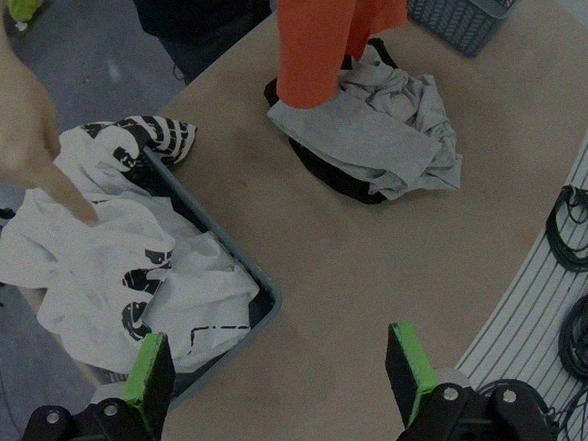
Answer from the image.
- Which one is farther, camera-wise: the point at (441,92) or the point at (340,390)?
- The point at (441,92)
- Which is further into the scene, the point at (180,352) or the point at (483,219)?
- The point at (483,219)
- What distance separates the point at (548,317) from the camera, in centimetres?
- 66.5 cm
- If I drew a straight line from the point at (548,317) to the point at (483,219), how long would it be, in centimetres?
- 30.7 cm
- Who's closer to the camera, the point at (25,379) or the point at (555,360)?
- The point at (555,360)
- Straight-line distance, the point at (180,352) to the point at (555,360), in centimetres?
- 70.1 cm
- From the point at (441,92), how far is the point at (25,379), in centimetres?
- 173.9 cm
